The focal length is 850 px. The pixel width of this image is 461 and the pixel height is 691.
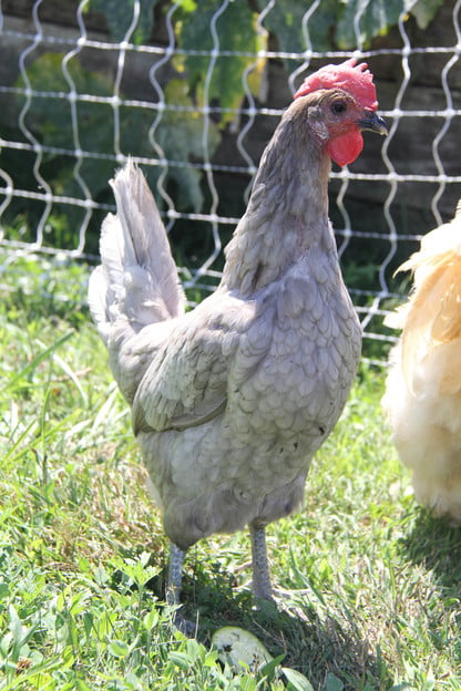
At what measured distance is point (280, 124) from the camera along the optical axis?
7.66 ft

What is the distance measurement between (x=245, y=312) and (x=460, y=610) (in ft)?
4.12

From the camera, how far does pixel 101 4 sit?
475cm

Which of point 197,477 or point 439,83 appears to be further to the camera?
point 439,83

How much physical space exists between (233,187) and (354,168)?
2.66 feet

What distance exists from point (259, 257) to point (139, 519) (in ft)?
3.86

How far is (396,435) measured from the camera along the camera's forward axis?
3.10 m

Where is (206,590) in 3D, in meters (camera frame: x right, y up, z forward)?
(-0.08, -0.81, 2.78)

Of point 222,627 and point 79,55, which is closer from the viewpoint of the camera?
point 222,627

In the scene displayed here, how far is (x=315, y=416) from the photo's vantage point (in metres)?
2.33

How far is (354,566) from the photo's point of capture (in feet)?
9.73

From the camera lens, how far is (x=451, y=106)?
4.57 metres

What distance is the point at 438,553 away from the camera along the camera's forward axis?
3.06 meters

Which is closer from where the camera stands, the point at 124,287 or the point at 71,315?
the point at 124,287

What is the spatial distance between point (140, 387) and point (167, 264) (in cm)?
58

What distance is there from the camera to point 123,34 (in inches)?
187

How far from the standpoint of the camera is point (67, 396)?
12.5 ft

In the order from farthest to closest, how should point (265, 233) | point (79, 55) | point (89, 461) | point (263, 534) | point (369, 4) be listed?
point (79, 55), point (369, 4), point (89, 461), point (263, 534), point (265, 233)

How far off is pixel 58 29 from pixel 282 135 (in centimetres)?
367

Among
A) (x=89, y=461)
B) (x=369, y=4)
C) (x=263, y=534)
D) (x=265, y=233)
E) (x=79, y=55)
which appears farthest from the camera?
(x=79, y=55)

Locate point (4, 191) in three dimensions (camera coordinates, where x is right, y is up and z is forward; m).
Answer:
(-1.33, 0.91, 4.99)

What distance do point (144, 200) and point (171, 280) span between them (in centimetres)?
31

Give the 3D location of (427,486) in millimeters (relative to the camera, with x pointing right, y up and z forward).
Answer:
(715, -513, 3078)
